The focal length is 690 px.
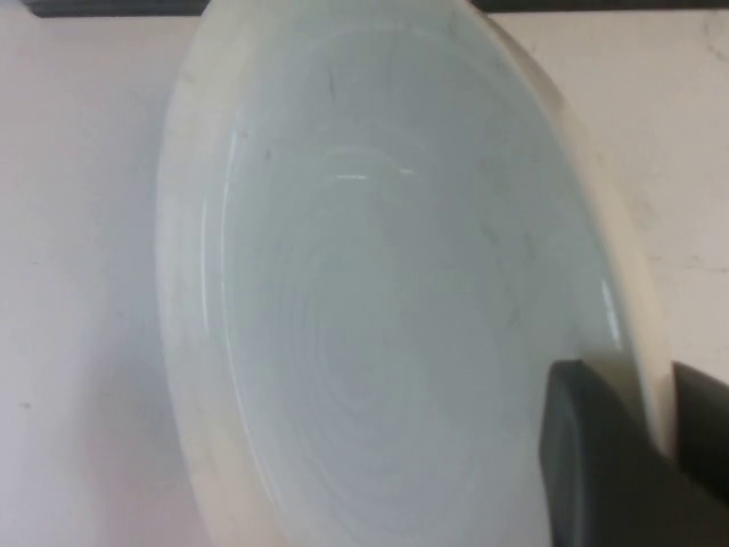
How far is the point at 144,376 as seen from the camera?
1.151ft

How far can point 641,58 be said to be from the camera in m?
0.245

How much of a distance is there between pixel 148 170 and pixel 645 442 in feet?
1.009

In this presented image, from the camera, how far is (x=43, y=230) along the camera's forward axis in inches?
15.17

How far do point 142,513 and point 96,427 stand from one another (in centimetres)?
5.2

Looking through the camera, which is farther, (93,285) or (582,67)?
(93,285)

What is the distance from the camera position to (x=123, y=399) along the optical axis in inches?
14.08

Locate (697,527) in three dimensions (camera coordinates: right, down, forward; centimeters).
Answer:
(3.3, 2.4, 6.7)

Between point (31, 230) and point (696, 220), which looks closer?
point (696, 220)

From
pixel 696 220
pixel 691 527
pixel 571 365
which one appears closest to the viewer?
pixel 691 527

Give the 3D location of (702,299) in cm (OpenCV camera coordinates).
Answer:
(11.7, 0.6, 23.4)

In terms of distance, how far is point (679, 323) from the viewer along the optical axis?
0.237 meters

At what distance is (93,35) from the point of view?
0.367 meters

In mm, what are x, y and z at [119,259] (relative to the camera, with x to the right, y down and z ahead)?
(-123, -11, 360)

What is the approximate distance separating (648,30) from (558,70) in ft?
0.106

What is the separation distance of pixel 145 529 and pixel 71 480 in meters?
0.056

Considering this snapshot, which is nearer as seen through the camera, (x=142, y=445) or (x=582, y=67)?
(x=582, y=67)

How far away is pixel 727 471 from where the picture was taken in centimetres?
9.5

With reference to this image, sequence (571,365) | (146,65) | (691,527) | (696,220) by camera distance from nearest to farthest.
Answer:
(691,527) → (571,365) → (696,220) → (146,65)

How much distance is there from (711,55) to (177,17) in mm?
239

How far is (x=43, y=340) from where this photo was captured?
385 millimetres

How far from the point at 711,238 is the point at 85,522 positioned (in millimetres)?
330

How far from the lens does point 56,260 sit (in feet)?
1.251
